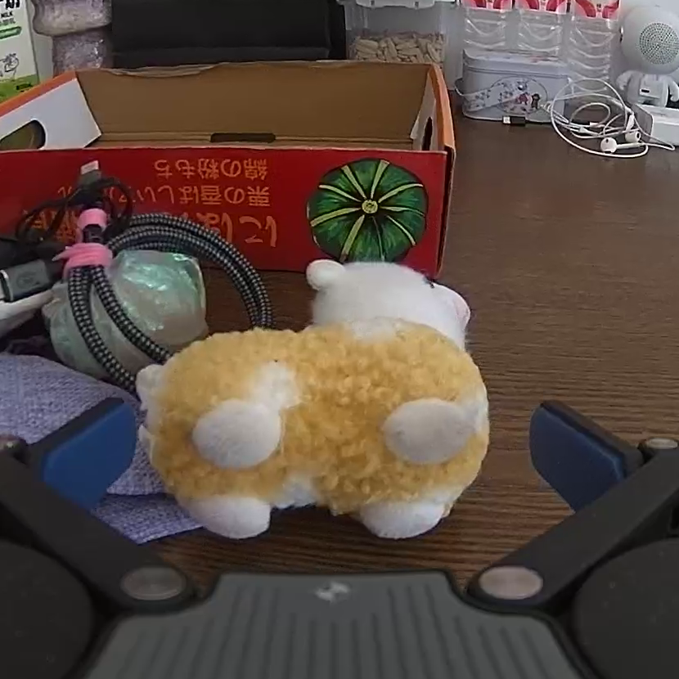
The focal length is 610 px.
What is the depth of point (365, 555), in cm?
17.3
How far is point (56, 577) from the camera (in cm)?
5.3
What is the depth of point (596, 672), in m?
0.041
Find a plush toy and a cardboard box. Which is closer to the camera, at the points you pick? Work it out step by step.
Plush toy: pixel (363, 414), depth ≈ 15.8 cm
Cardboard box: pixel (303, 163), depth ≈ 28.8 cm
Comparison: 15.8 < 28.8
Answer: plush toy
